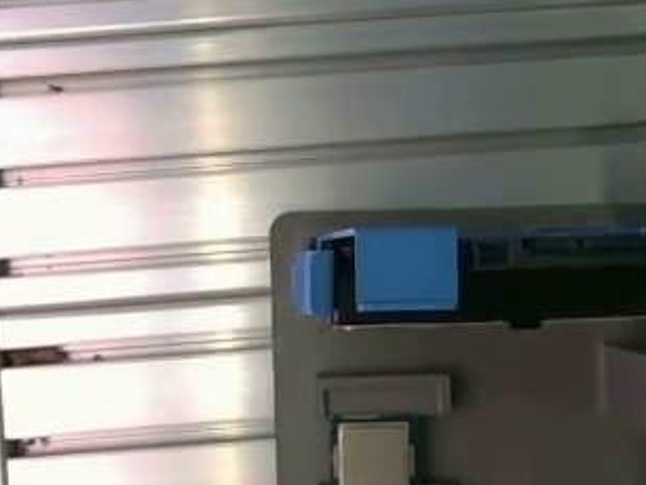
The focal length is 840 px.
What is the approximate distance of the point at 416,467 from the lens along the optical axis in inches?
14.02

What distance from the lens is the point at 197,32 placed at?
37.8 cm

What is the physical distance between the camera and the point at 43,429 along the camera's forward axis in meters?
0.374

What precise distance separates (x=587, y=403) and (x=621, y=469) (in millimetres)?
33

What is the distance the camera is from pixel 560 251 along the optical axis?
21.6 centimetres

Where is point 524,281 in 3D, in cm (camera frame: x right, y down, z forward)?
(5.2, 1.0, 21.5)

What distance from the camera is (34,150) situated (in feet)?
1.237

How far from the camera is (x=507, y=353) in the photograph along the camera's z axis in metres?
0.361

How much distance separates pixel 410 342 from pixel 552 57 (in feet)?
0.469

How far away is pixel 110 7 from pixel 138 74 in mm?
32

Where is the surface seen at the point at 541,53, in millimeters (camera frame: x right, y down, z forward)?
(99, -85, 374)

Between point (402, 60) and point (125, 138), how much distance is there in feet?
0.420

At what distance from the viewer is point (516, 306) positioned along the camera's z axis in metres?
0.215

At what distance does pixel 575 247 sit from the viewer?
217 mm

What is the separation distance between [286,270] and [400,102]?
0.298 ft

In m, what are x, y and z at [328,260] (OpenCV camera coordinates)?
(0.002, 0.004, 0.209)

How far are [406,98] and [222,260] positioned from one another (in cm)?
10.9

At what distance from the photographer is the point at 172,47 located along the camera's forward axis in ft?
1.238
